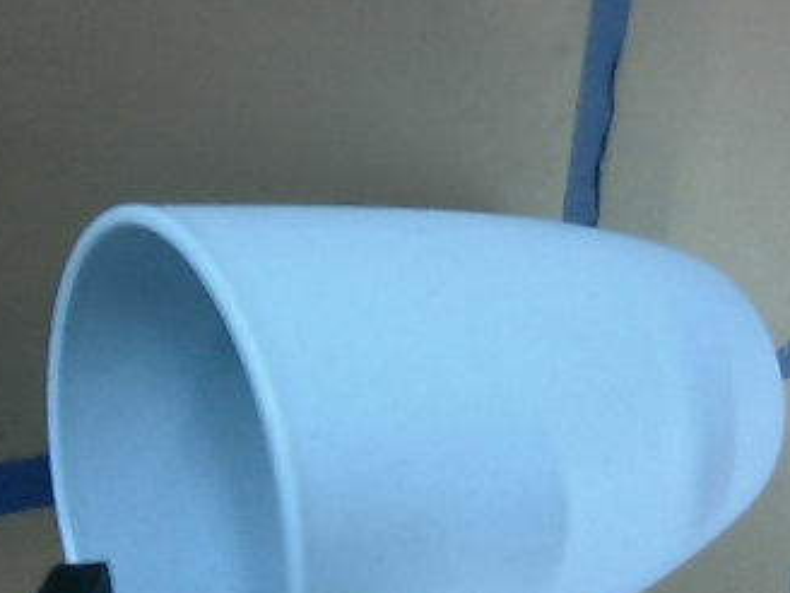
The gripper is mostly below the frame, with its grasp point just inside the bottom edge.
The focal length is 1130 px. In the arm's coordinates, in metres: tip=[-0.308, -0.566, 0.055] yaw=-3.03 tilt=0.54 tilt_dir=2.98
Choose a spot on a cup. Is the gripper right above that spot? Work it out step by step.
Cup: pixel (374, 451)
Spot straight below the gripper: (450, 590)
Gap right in the image ≈ -0.018 m
Gap up in the image ≈ 0.032 m
Image right, in the arm's axes = (cos(yaw), sin(yaw)) = (cos(-3.03), sin(-3.03)) = (-0.994, -0.111)
Image up, in the arm's axes = (-sin(yaw), cos(yaw)) = (0.111, -0.994)
Move = gap right × image right + gap up × image up = -0.018 × (-0.994, -0.111) + 0.032 × (0.111, -0.994) = (0.021, -0.030) m
Goal = tip + move = (-0.308, -0.566) + (0.021, -0.030) = (-0.287, -0.596) m
Distance to move = √(0.021² + (-0.030)²) = 0.037 m
Lined up (within 0.02 m)? 0.037 ≥ 0.02, so no
